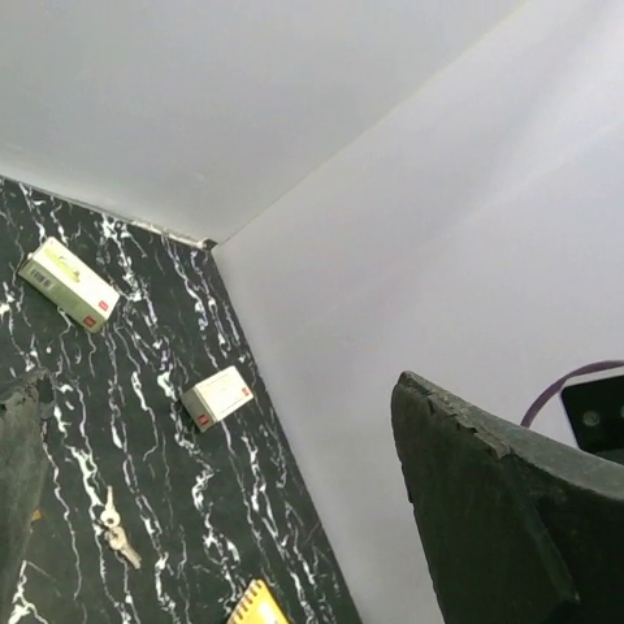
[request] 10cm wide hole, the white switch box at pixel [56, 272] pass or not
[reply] Yes.
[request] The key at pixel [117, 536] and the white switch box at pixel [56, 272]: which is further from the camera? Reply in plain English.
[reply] Comparing the white switch box at pixel [56, 272] and the key at pixel [117, 536], the more distant object is the white switch box.
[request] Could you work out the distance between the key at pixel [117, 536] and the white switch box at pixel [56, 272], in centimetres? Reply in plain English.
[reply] The estimated distance from the white switch box at pixel [56, 272] to the key at pixel [117, 536] is 29.9cm.
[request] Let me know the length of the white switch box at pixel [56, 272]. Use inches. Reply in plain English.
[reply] Judging from the image, the white switch box at pixel [56, 272] is about 4.4in long.
